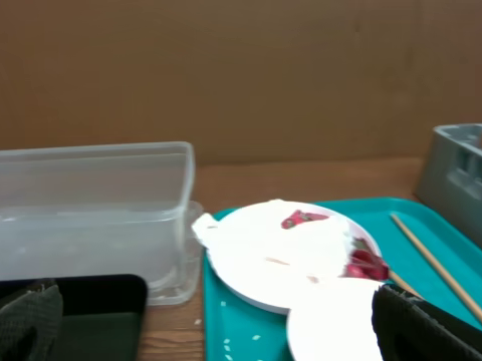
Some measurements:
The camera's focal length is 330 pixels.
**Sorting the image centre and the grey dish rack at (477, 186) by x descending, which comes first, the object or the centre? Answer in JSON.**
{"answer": "the object"}

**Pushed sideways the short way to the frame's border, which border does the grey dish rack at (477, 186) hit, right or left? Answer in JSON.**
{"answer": "right"}

